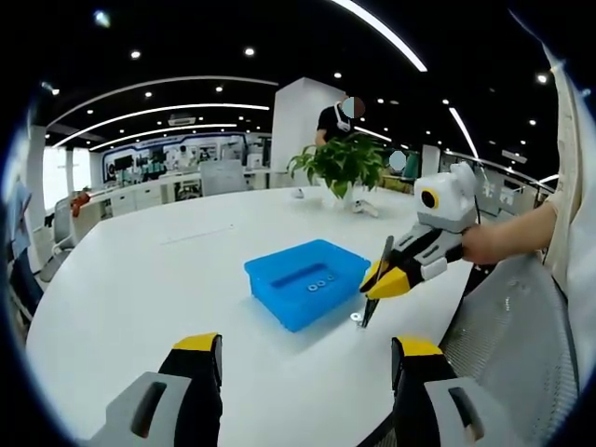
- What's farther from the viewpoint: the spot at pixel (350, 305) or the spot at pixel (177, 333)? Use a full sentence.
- Checking the spot at pixel (350, 305) against the spot at pixel (177, 333), the farther from the camera turns out to be the spot at pixel (350, 305).
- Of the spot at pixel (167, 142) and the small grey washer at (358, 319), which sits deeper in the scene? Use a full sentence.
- For the spot at pixel (167, 142) versus the small grey washer at (358, 319), the deeper object is the spot at pixel (167, 142).
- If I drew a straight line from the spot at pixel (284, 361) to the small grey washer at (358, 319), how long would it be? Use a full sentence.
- The distance separating the spot at pixel (284, 361) and the small grey washer at (358, 319) is roughly 121 millimetres.
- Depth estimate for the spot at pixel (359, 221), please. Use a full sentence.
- From the viewpoint of this photo, the spot at pixel (359, 221) is 697 millimetres away.
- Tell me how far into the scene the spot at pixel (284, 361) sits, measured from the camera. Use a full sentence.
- Along the camera's viewing axis, the spot at pixel (284, 361) is 192 millimetres out.
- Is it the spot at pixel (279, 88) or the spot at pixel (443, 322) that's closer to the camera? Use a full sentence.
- In the depth comparison of the spot at pixel (279, 88) and the spot at pixel (443, 322), the closer one is the spot at pixel (443, 322).
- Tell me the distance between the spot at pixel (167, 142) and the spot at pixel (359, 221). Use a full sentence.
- The segment joining the spot at pixel (167, 142) and the spot at pixel (359, 221) has a length of 5164 millimetres.
